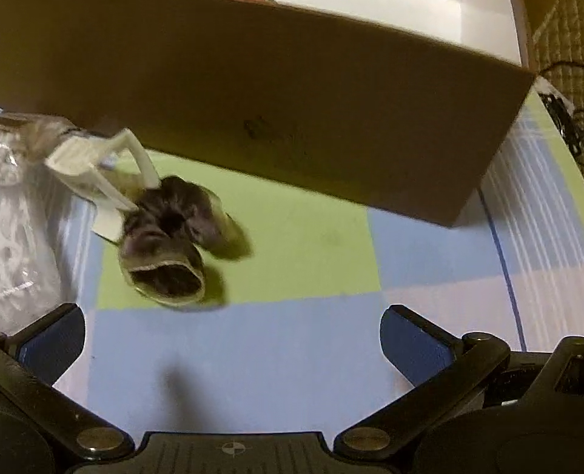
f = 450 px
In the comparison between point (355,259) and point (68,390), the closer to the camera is point (68,390).
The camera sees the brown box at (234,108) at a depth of 8.5 inches.
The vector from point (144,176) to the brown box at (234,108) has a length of 2.2 inches.
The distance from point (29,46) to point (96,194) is 3.9 inches.
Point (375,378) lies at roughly 8.2 inches from the camera.
